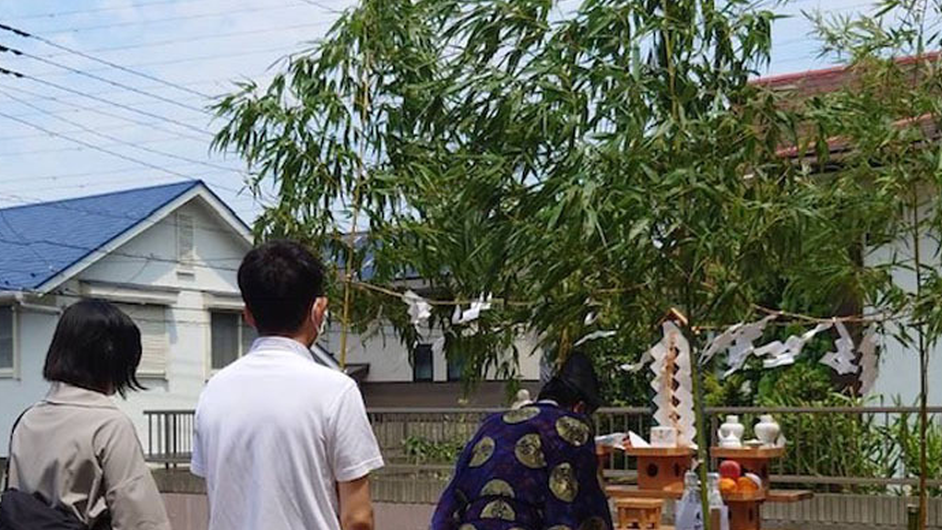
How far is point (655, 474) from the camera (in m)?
6.090
